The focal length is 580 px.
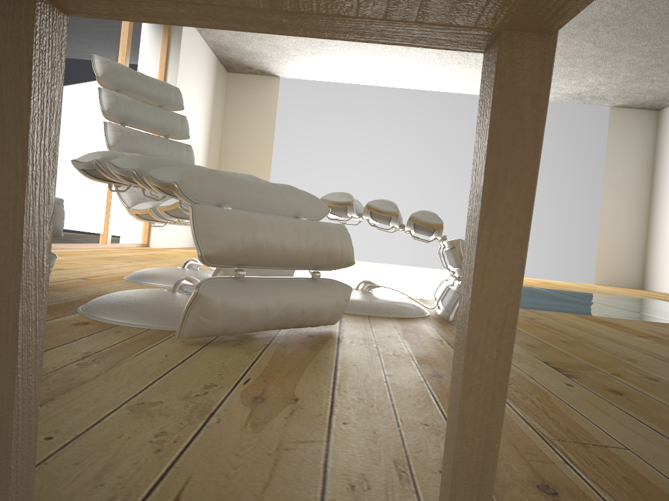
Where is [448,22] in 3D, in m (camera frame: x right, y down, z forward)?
(0.07, -0.13, 0.34)

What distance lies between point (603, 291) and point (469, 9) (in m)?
6.18

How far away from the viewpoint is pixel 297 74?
25.8 feet

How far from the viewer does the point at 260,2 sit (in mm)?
342

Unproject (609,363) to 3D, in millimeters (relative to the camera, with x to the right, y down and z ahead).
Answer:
(726, 344, 1531)

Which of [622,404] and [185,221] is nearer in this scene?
[622,404]

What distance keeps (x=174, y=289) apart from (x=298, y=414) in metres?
0.89

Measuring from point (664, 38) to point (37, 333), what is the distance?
6334 mm

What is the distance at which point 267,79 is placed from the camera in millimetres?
8068

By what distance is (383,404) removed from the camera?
36.2 inches

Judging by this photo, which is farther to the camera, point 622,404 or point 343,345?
point 343,345

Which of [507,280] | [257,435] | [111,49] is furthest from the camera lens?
[111,49]

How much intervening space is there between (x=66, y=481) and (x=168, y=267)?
205cm

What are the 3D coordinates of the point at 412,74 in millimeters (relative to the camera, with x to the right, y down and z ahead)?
(991, -2015, 7353)

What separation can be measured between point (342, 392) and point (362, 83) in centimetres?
738

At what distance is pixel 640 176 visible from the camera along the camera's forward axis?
7907 mm

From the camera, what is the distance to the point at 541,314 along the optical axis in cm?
271

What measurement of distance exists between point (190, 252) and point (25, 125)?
5519mm

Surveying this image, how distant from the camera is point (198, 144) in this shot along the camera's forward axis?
7001 millimetres

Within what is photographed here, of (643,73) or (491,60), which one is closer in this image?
(491,60)

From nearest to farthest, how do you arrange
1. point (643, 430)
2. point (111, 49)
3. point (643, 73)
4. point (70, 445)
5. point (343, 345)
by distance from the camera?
point (70, 445), point (643, 430), point (343, 345), point (111, 49), point (643, 73)

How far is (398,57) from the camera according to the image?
22.1 feet

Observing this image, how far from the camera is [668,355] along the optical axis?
177cm
